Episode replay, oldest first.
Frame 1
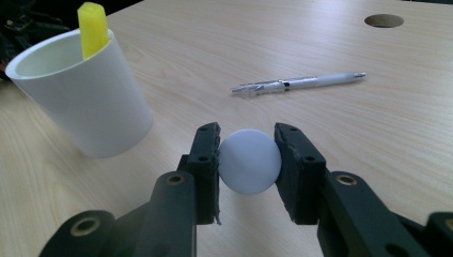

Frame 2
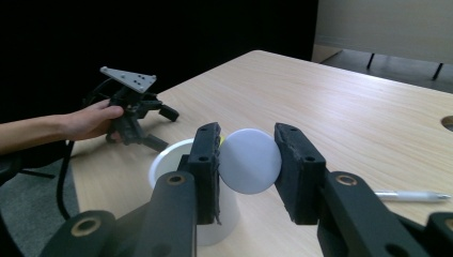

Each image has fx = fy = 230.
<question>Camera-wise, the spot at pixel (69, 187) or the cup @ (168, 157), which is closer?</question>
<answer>It looks like the cup @ (168, 157) is nearer.</answer>
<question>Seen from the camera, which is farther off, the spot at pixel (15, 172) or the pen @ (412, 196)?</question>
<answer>the spot at pixel (15, 172)</answer>
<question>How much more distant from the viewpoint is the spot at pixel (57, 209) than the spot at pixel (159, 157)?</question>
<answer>It's 99.4 centimetres deeper.</answer>
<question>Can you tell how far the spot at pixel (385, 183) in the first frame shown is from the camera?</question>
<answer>About 16.9 centimetres from the camera.</answer>
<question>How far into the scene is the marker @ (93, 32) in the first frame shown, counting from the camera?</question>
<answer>About 17.6 centimetres.</answer>
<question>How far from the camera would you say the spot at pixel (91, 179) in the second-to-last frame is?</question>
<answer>Approximately 21.3 centimetres.</answer>
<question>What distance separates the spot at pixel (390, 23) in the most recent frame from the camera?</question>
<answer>It's roughly 145.3 centimetres from the lens.</answer>
